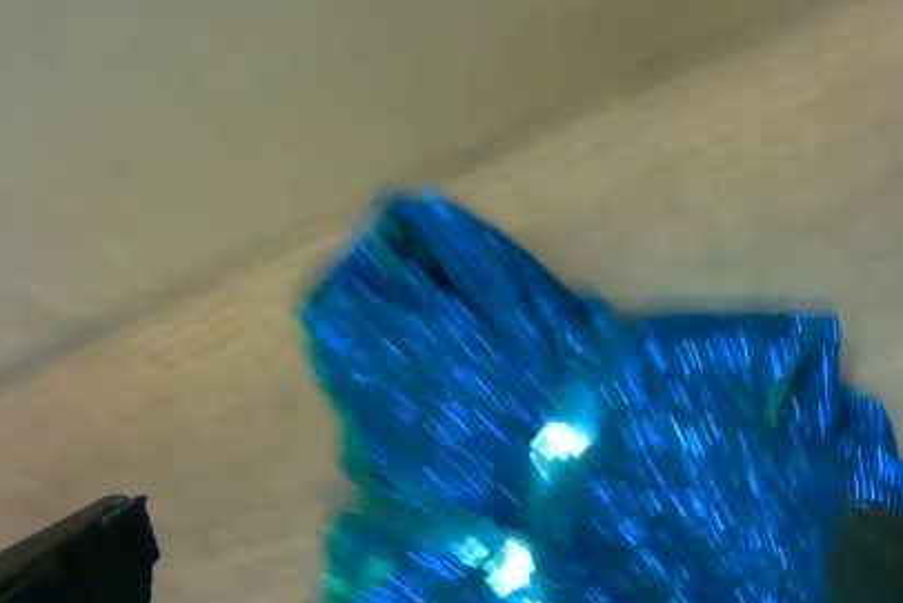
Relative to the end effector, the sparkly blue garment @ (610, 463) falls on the right.
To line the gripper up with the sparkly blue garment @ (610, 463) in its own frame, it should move 1.2 inches to the right and 1.8 inches down.
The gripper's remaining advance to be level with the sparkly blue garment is 2.8 inches.
